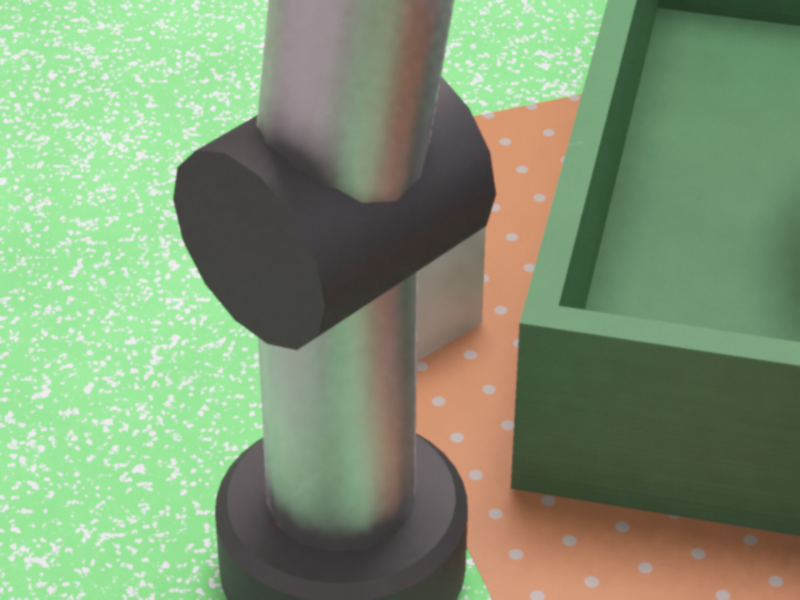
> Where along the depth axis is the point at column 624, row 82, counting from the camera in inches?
32.2
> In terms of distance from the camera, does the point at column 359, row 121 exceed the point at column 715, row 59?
no
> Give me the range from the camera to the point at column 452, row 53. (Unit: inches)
36.2
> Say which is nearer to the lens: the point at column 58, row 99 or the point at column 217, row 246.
point at column 217, row 246
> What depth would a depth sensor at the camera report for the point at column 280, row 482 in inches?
25.8
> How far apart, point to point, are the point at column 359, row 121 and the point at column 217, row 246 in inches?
2.7
